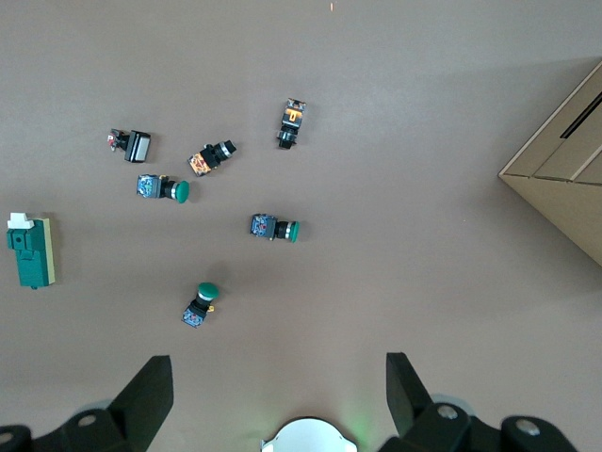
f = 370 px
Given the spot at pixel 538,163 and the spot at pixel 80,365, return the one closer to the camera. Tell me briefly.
The spot at pixel 538,163.
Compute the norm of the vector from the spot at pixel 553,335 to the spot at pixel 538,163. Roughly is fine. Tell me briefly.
Best guess: 0.35 metres.
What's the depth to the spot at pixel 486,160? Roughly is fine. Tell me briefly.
0.61 metres, roughly.
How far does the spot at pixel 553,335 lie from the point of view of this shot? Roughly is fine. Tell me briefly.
It's about 0.67 metres away.
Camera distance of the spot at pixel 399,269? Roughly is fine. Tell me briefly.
I'd estimate 0.65 metres.
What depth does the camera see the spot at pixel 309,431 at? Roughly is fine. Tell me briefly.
The camera is 0.69 metres from the spot at pixel 309,431.
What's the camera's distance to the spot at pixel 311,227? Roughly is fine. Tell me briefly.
The camera is 0.64 metres from the spot at pixel 311,227.
